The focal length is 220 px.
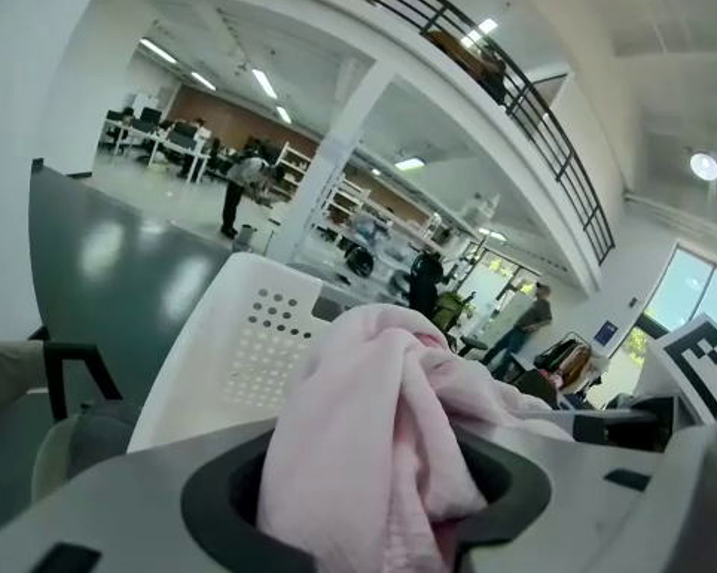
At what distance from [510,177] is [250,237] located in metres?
3.64

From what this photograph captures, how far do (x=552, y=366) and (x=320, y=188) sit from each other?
4670 millimetres

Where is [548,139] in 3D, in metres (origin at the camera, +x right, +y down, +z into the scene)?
(2.638, -2.143, 2.277)

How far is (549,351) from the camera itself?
3.46 meters

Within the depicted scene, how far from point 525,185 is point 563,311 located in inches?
131.50

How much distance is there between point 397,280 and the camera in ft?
9.73

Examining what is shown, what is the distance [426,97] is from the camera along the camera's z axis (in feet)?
6.06

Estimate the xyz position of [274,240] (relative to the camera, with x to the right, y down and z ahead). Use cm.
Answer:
(-89.4, -49.6, 231.2)

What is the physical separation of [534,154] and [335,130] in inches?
92.03

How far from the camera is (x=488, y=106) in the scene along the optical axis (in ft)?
5.94

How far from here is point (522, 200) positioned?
8.282 ft

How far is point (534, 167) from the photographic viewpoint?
7.057 ft

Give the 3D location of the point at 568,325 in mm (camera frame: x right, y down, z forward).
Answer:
(4438, 759, 3608)

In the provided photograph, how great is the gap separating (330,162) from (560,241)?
138.68 inches

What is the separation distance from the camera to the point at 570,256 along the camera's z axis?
2.92 meters

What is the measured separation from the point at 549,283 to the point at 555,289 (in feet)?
0.73

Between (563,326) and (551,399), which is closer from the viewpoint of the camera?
(551,399)

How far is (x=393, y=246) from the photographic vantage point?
2.54 metres

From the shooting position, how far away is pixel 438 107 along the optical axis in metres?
1.91
